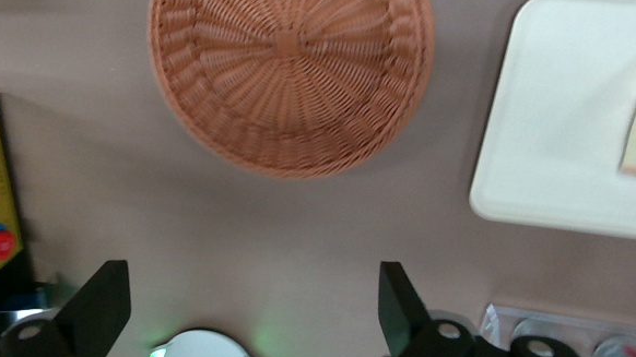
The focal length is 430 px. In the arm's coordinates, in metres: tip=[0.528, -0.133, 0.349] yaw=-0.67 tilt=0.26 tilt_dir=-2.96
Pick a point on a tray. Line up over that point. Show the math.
Tray: at (560, 115)
Spot straight below the gripper: (327, 73)
Error right in the image ≈ 0.258 m
Error up in the image ≈ -0.043 m
Image right, in the arm's axes = (cos(yaw), sin(yaw)) = (cos(-0.67), sin(-0.67)) = (0.784, -0.621)
Image up, in the arm's axes = (-sin(yaw), cos(yaw)) = (0.621, 0.784)
Move = error right * image right + error up * image up = 0.258 * (0.784, -0.621) + (-0.043) * (0.621, 0.784) = (0.176, -0.194) m
Goal = tip + move = (0.528, -0.133) + (0.176, -0.194) = (0.704, -0.327) m
Distance to move = sqrt(0.176^2 + (-0.194)^2) = 0.262 m
Lined up before moving (within 0.02 m)? 0.262 >= 0.02, so no
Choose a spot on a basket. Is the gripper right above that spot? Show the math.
Basket: at (293, 34)
Spot straight below the gripper: (327, 73)
Error right in the image ≈ -0.038 m
Error up in the image ≈ 0.043 m
Image right, in the arm's axes = (cos(yaw), sin(yaw)) = (cos(-0.67), sin(-0.67)) = (0.784, -0.621)
Image up, in the arm's axes = (-sin(yaw), cos(yaw)) = (0.621, 0.784)
Move = error right * image right + error up * image up = -0.038 * (0.784, -0.621) + 0.043 * (0.621, 0.784) = (-0.003, 0.057) m
Goal = tip + move = (0.528, -0.133) + (-0.003, 0.057) = (0.525, -0.076) m
Distance to move = sqrt((-0.003)^2 + 0.057^2) = 0.057 m
Lined up (within 0.02 m)? 0.057 >= 0.02, so no
